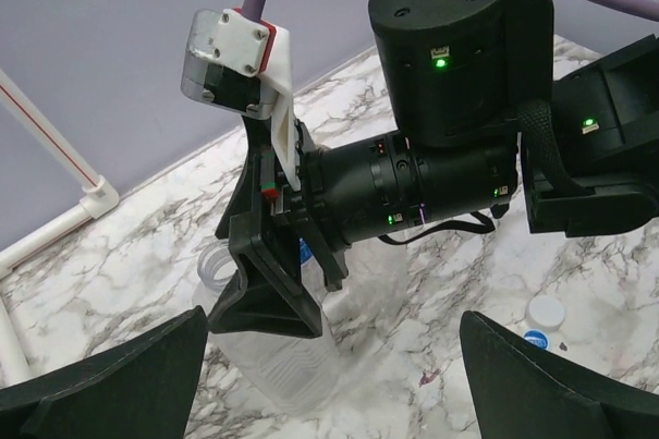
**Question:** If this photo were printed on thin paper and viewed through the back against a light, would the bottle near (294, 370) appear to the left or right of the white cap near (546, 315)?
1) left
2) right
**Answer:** 2) right

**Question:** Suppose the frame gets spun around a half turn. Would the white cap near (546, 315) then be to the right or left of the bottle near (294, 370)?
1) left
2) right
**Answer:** 1) left

